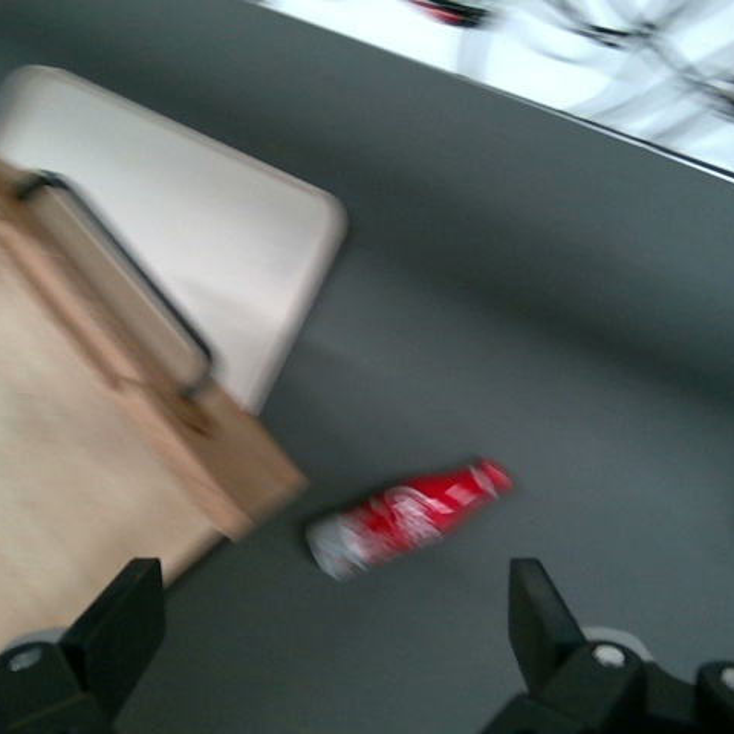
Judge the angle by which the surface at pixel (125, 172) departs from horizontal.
roughly 0°

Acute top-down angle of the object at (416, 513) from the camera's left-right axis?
roughly 28°

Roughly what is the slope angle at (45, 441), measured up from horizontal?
roughly 6°

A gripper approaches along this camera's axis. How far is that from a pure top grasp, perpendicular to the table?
roughly 5°

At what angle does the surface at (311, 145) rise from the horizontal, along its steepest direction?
roughly 0°

